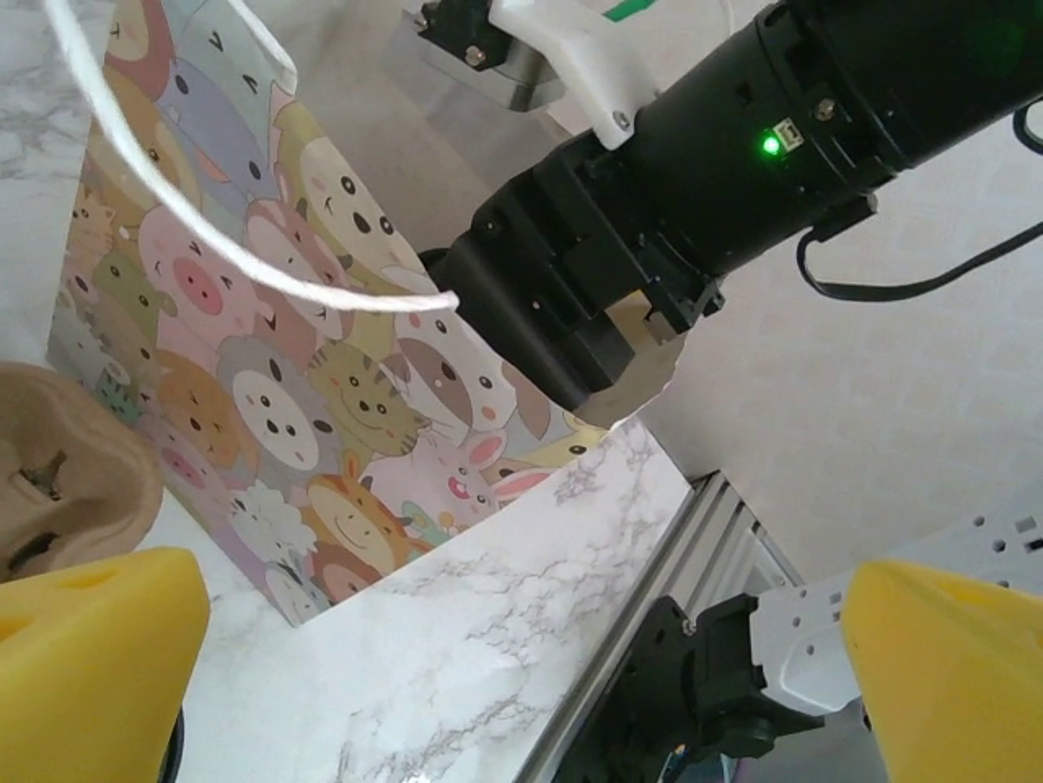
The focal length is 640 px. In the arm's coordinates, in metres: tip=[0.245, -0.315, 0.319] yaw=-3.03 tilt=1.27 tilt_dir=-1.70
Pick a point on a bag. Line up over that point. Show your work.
Bag: pixel (331, 441)
Going straight down, the gripper lands at: (113, 780)
Gap right in the picture ~ 0.012 m
Gap up in the picture ~ 0.106 m
Picture right, in the arm's axes = (cos(yaw), sin(yaw)) = (cos(-3.03), sin(-3.03)) = (-0.994, -0.111)
Picture up, in the arm's axes = (-sin(yaw), cos(yaw)) = (0.111, -0.994)
Move = gap right * picture right + gap up * picture up = 0.012 * (-0.994, -0.111) + 0.106 * (0.111, -0.994) = (0.000, -0.107) m
Goal = tip + move = (0.245, -0.315) + (0.000, -0.107) = (0.245, -0.422) m
Length of the move = sqrt(0.000**2 + (-0.107)**2) = 0.107 m
Lined up before moving (within 0.02 m)? 0.107 >= 0.02, so no
